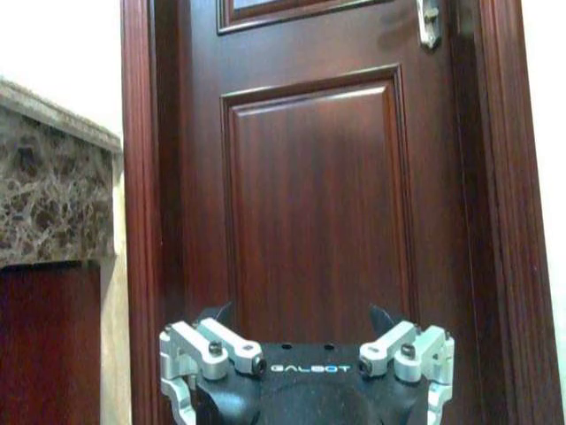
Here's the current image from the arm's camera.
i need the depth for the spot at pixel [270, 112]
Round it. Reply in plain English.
The distance between the lens and the spot at pixel [270, 112] is 73 centimeters.

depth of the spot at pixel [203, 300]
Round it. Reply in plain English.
From the viewpoint of this photo, the spot at pixel [203, 300] is 72 centimeters away.

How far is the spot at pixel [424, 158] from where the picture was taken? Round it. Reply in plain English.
Looking through the camera, the spot at pixel [424, 158] is about 67 centimeters away.

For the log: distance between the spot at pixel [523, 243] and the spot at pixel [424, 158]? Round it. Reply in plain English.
Measured point to point, the spot at pixel [523, 243] and the spot at pixel [424, 158] are 23 centimeters apart.

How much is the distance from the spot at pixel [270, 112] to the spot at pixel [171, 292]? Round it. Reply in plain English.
Measured in 3D, the distance from the spot at pixel [270, 112] to the spot at pixel [171, 292] is 41 centimeters.

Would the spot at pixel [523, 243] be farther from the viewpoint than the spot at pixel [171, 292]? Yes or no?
no

